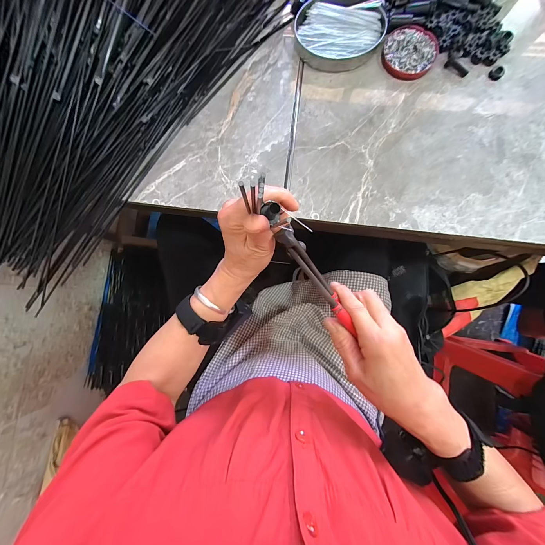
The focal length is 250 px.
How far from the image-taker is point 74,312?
86.6cm

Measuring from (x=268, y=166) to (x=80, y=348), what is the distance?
3.125 ft

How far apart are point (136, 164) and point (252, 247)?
0.889 feet

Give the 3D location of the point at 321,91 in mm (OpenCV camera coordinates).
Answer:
(78, -287, 400)

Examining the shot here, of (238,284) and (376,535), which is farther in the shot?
(238,284)

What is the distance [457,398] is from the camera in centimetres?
108.8

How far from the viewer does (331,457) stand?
0.23m

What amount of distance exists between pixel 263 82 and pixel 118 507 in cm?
52.7

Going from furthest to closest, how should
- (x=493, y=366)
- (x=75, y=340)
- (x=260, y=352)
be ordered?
(x=75, y=340), (x=493, y=366), (x=260, y=352)

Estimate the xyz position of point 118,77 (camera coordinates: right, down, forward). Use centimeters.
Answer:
(-21.5, -27.3, 35.3)

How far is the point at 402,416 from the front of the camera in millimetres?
236

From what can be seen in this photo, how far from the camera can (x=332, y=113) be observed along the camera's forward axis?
0.39 metres

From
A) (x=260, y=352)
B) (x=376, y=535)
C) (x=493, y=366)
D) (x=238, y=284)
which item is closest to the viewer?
(x=376, y=535)

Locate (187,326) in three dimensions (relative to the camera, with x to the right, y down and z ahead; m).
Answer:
(-0.100, 0.064, 0.296)

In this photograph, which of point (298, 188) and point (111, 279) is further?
point (111, 279)

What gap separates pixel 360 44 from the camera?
1.268 feet

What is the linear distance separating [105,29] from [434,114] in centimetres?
48.5

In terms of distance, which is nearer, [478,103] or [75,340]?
[478,103]

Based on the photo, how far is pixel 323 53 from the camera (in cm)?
38.5

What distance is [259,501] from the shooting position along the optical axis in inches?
7.35

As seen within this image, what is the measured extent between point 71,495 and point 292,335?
40.7cm

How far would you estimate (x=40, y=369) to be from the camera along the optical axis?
77.4cm

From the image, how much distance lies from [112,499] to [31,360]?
2.668 ft
